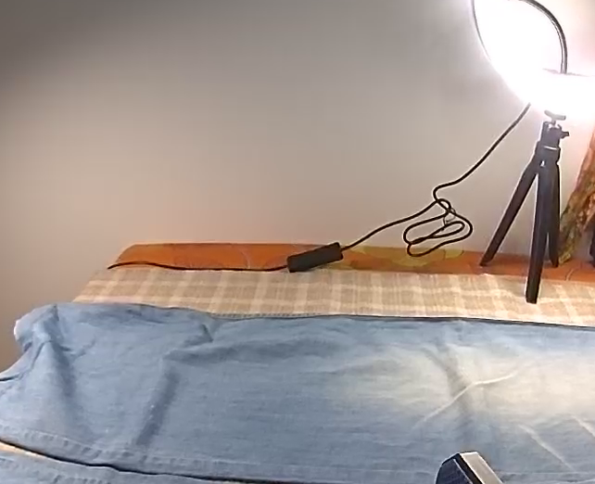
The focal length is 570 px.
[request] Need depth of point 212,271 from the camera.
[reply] 65 cm
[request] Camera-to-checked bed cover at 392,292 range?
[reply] 61 cm
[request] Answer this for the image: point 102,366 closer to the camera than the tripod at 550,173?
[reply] yes
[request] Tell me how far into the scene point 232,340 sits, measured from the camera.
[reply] 51 cm
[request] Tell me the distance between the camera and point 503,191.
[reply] 68 cm
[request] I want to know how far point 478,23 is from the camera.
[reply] 53 cm
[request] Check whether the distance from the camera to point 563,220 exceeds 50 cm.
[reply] yes
